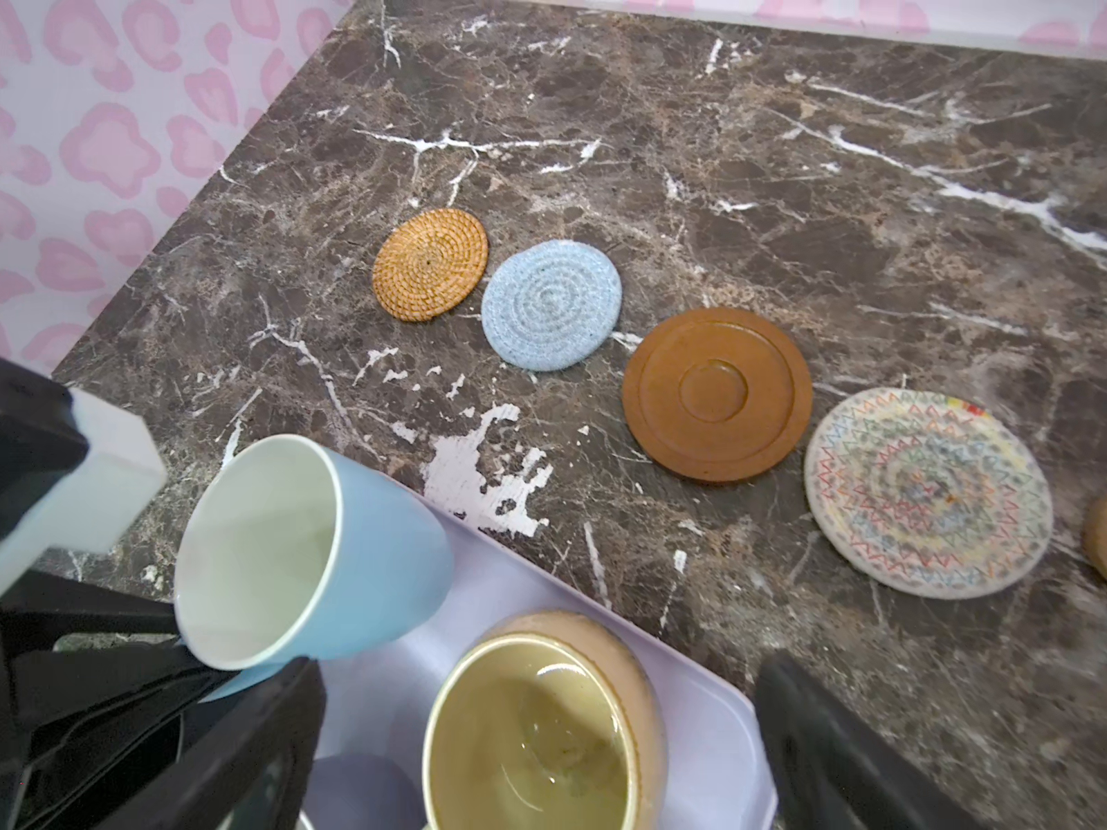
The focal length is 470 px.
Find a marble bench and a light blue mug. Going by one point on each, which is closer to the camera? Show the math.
Marble bench: at (810, 180), depth ≈ 33.2 cm
Light blue mug: at (336, 547), depth ≈ 16.6 cm
Depths: 16.6 < 33.2
Closer to the camera: light blue mug
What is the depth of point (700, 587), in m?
0.262
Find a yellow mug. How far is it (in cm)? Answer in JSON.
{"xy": [544, 725], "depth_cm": 23.8}
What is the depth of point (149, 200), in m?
0.562
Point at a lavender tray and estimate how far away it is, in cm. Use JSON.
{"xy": [703, 718], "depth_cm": 23.7}
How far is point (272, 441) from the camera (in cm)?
19.6
